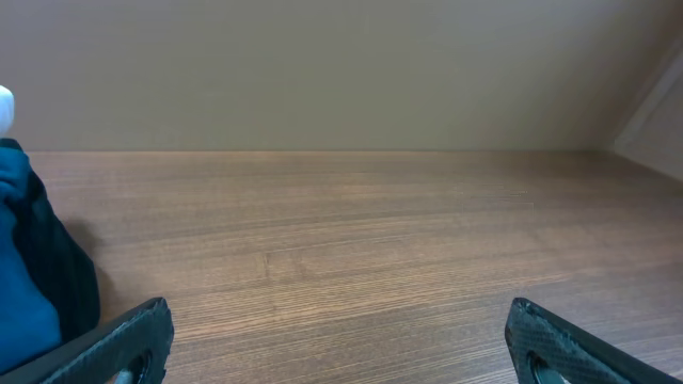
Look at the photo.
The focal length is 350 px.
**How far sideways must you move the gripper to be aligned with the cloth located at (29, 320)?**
6.8 inches left.

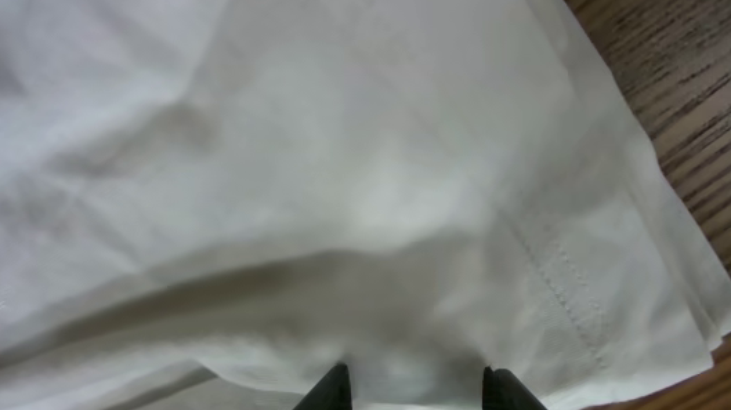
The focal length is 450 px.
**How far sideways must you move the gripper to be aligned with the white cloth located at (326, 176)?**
0.8 inches left.

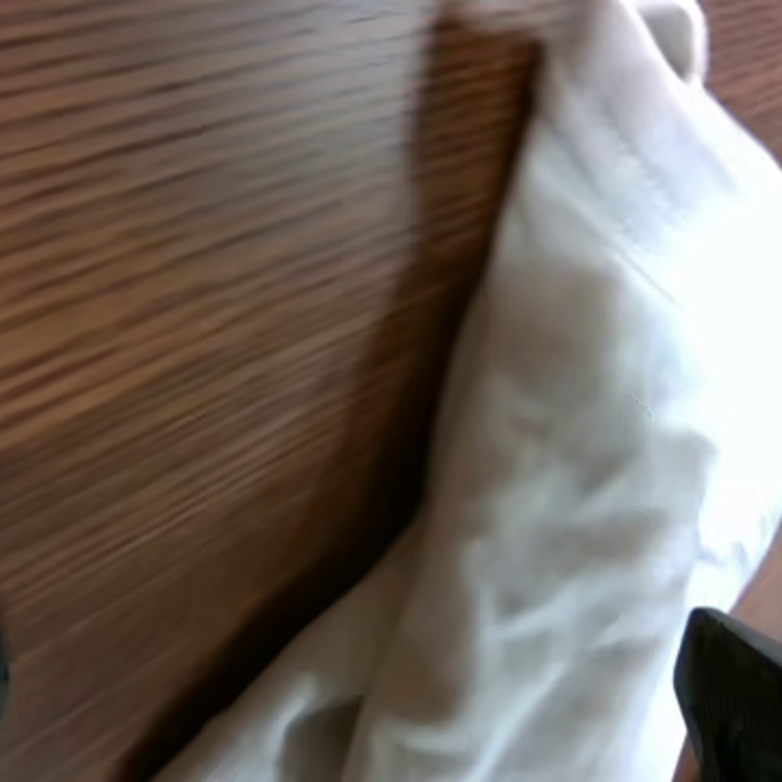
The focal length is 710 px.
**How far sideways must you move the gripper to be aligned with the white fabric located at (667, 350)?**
2.8 inches right.

